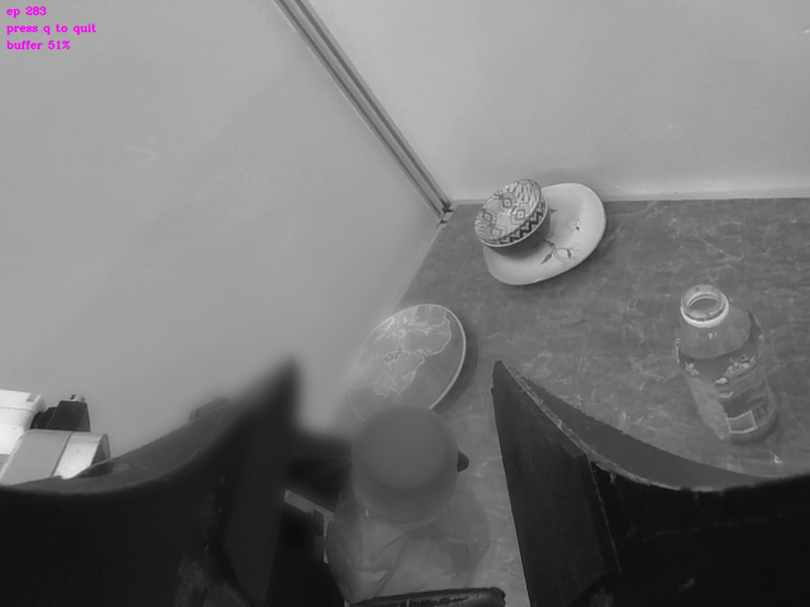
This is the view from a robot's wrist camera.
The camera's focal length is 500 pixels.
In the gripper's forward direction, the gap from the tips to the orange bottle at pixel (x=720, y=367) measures 4.9 inches.
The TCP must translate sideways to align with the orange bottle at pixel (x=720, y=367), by 9.8 inches right.
